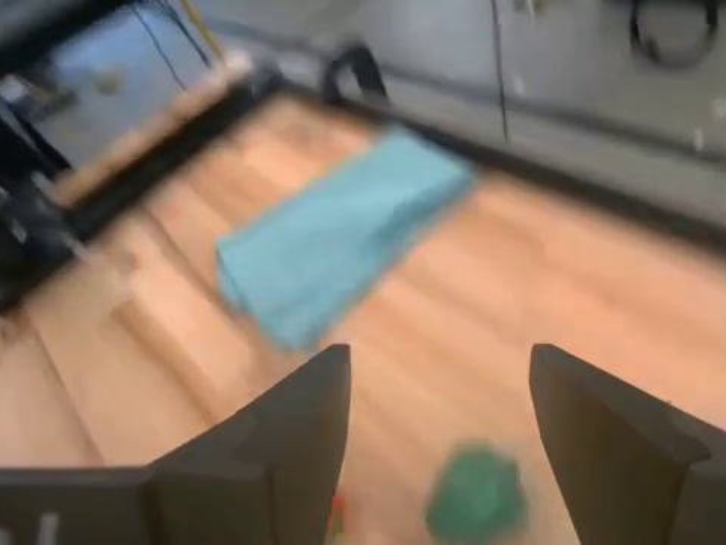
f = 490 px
Distance from the fingertips to the light blue cloth seen at x=303, y=262: 332mm.
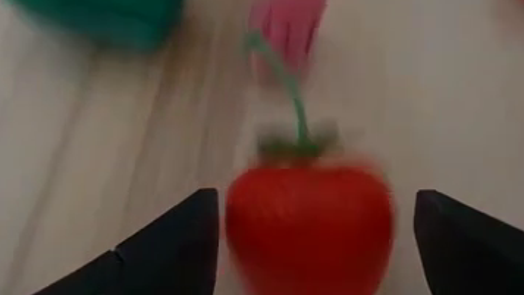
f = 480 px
Distance from the fingertips to the red toy strawberry seen at x=308, y=201: 12mm.
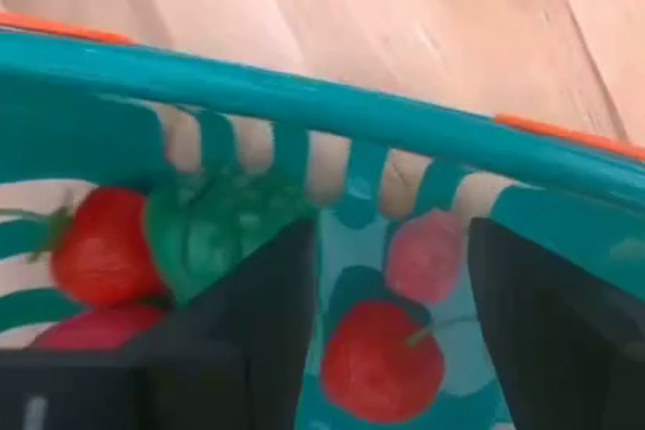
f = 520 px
Distance from the fingertips to the red cherry seen at x=380, y=374: 78mm.
